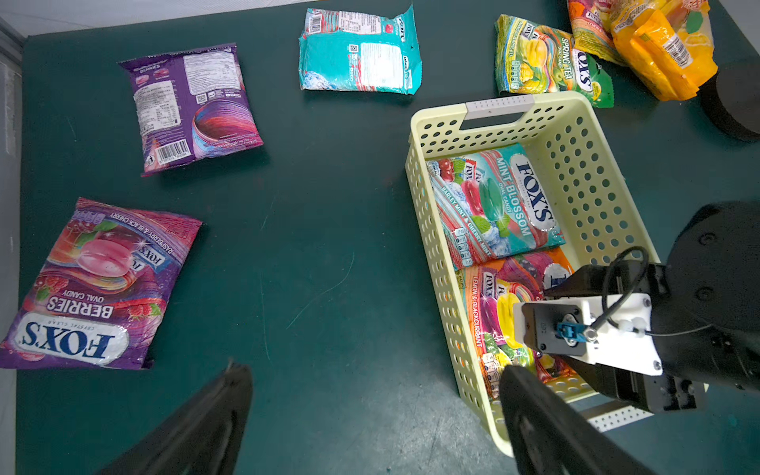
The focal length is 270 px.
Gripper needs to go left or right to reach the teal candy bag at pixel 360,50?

left

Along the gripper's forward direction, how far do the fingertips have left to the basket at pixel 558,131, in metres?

0.286

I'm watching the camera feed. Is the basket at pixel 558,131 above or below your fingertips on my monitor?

above

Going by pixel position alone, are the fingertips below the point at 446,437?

no

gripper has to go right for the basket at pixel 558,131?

yes

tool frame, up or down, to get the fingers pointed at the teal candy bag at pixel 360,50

up

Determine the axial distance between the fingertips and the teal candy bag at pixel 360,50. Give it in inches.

14.3

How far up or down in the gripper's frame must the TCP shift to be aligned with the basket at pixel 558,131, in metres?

up 0.042

